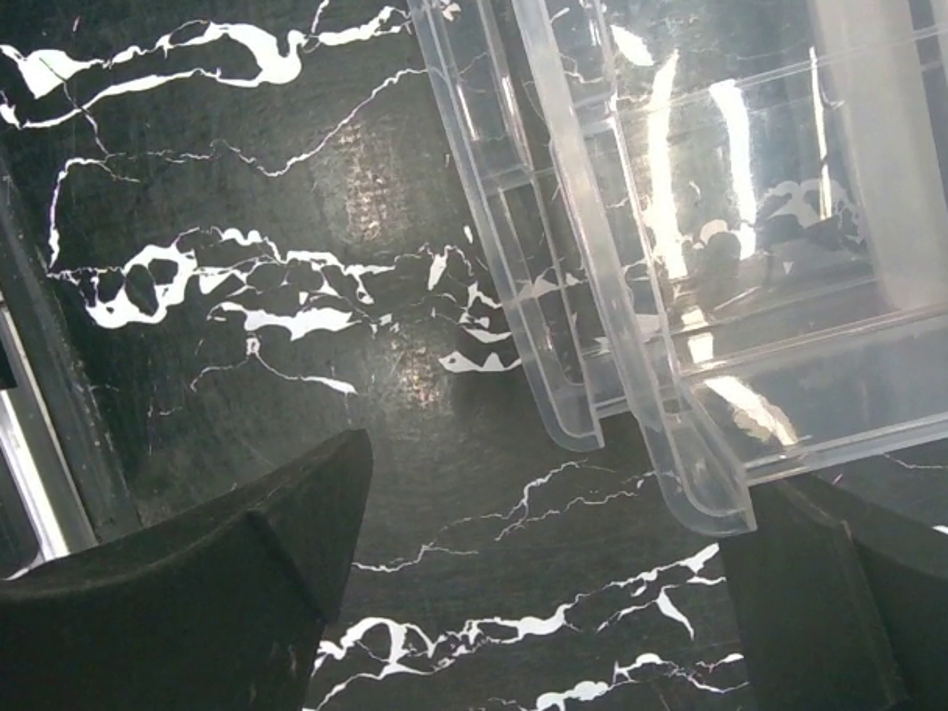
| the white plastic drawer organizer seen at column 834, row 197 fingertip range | 14.4cm |
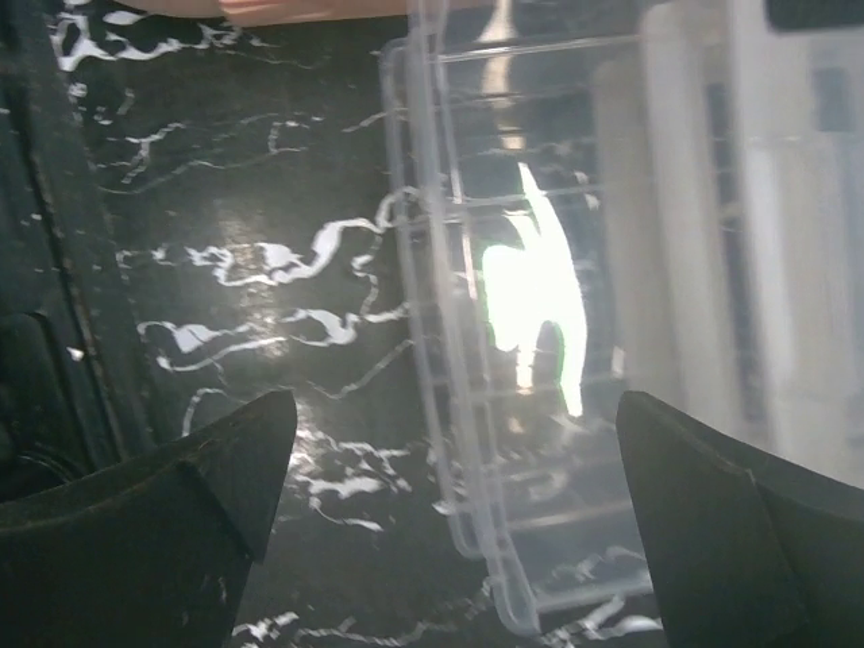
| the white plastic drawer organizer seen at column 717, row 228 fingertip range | 25.0cm |
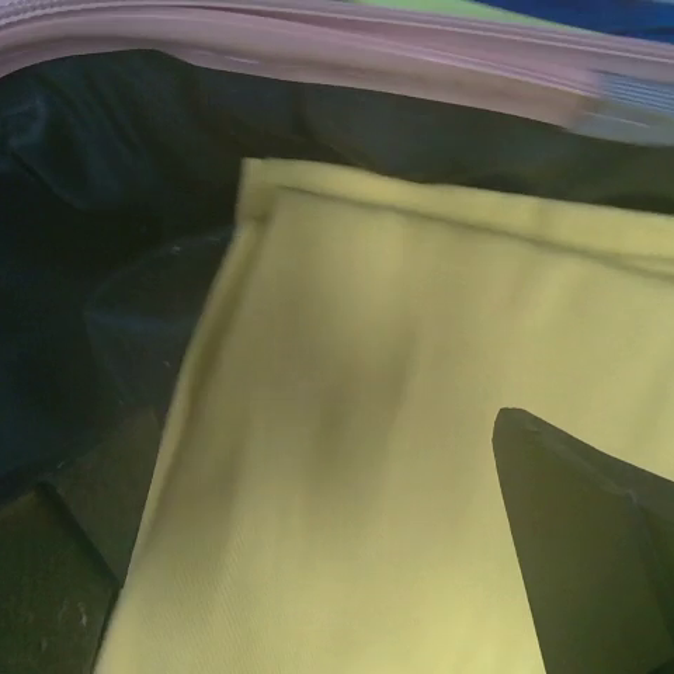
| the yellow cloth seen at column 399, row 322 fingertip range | 5.5cm |
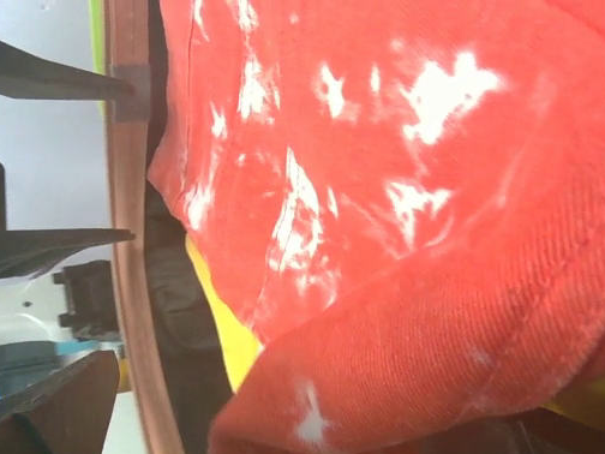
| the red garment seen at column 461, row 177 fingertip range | 7.3cm |
